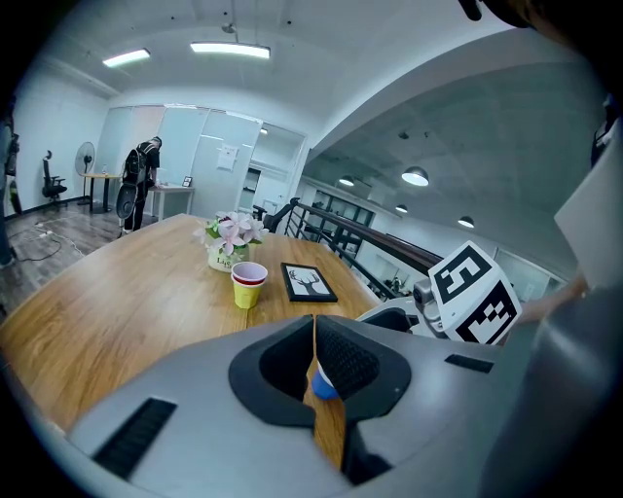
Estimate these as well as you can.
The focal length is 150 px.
Question: how far away is the spot at pixel [226, 195] from the camera in this shot
Answer: about 8.7 ft

Question: how far away is the spot at pixel [370, 185] from the camera in this shot
Answer: about 17.1 ft

Question: how far away is the spot at pixel [407, 235] from the camera in this shot
Answer: about 18.9 ft

Question: how far away is the spot at pixel [363, 318] from the camera in this shot
Answer: about 0.7 ft

Question: how far away is the spot at pixel [417, 163] from the camera in this shot
Answer: about 10.8 ft

